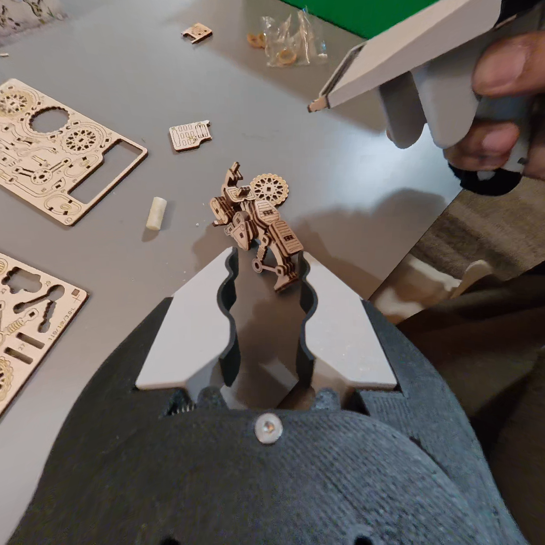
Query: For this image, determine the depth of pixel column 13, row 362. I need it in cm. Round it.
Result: Estimated at 14 centimetres.
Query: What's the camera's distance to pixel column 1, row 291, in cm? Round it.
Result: It's 15 centimetres away.
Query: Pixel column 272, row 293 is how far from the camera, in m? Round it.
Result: Somewhere near 0.17 metres.
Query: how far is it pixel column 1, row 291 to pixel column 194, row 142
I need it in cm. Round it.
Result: It's about 18 centimetres.
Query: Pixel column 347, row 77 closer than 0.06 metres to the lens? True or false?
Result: False
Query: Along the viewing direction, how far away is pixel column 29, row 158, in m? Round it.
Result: Looks like 0.19 metres.
